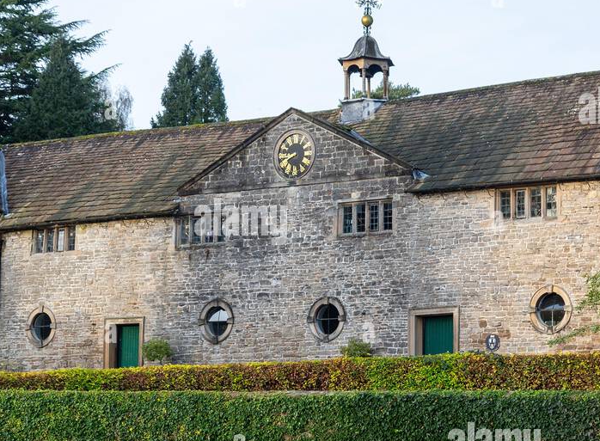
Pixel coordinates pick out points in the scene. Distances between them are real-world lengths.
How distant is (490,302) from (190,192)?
9.24m

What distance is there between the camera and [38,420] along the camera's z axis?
24101 mm

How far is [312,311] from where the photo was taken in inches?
1415

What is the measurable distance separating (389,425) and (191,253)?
1657cm

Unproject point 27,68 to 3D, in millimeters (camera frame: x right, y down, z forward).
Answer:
(-12093, -6768, 60893)

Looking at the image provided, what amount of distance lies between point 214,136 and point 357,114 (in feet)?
15.1

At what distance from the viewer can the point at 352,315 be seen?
35470 mm

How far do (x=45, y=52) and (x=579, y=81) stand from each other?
30678 millimetres

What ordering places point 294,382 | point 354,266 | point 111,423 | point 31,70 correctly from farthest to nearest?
point 31,70
point 354,266
point 294,382
point 111,423

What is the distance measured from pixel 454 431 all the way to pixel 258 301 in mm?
15469

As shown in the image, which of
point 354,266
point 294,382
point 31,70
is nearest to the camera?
point 294,382

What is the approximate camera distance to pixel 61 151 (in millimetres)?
44172

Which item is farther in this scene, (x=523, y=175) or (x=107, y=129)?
(x=107, y=129)

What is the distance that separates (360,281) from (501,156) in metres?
4.79

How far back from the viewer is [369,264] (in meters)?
35.6

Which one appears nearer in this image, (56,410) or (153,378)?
(56,410)

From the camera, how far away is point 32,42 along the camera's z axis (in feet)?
203

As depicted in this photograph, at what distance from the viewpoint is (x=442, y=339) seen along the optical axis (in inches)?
1359

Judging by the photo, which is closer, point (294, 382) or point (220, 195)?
point (294, 382)

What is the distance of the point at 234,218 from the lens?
123ft

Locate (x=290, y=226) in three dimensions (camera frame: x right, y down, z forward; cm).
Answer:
(-24, 16, 3663)

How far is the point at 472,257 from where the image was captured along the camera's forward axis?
34361mm

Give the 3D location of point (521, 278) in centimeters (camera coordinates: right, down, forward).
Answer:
(537, 142, 3364)
